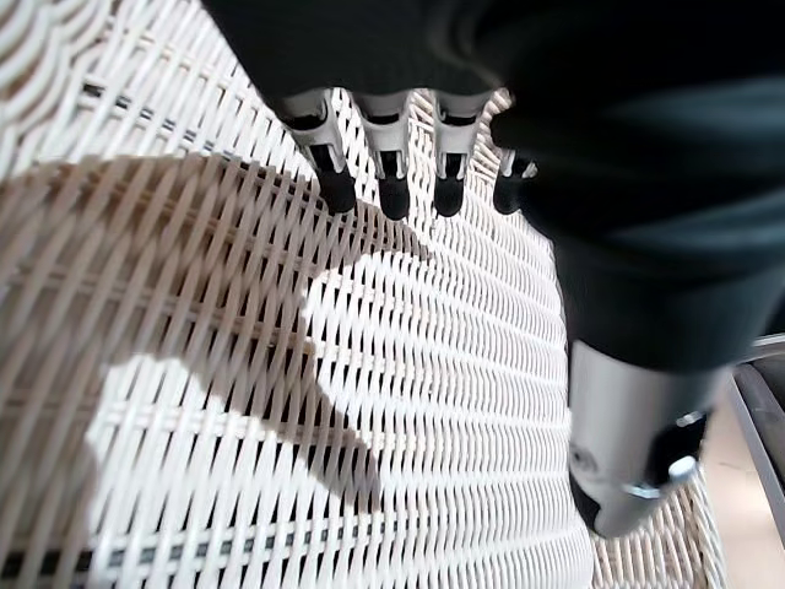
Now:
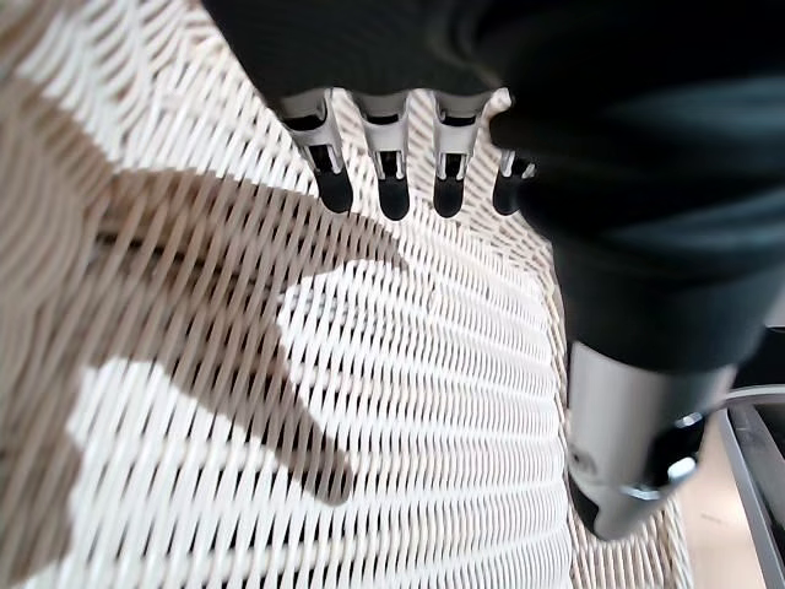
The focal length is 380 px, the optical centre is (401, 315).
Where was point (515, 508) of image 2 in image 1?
[532, 496]
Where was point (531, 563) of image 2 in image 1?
[551, 556]
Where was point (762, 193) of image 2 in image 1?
on the gripper
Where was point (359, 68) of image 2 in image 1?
on the gripper
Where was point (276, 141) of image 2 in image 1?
hidden
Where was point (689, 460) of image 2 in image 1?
on the gripper
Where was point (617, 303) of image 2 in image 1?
on the gripper
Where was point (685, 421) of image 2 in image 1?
on the gripper
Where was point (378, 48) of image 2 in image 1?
on the gripper
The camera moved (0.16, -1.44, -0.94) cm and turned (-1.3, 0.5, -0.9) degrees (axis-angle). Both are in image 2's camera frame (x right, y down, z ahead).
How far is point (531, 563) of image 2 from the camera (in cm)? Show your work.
Same point in image 1: (551, 556)
Lens distortion: small
Corrected for the turn = (551, 556) rotated by (1.3, -0.5, 0.9) degrees = (541, 546)
Parallax in y = 546 - 563 = -17 px
Pixels from centre = 546 - 315 = 231 px
Depth = (focal length · move down - pixels from centre · move ahead) / parallax = (380 · (-1.44) - 231 · (-0.94)) / (-17) = (-547.2 - (-217.14)) / (-17) = -330.06 / (-17) = 19.4 cm
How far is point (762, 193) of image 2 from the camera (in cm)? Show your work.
Same point in image 1: it moves with the camera, so can't triangulate
Depth ≈ 4.4 cm
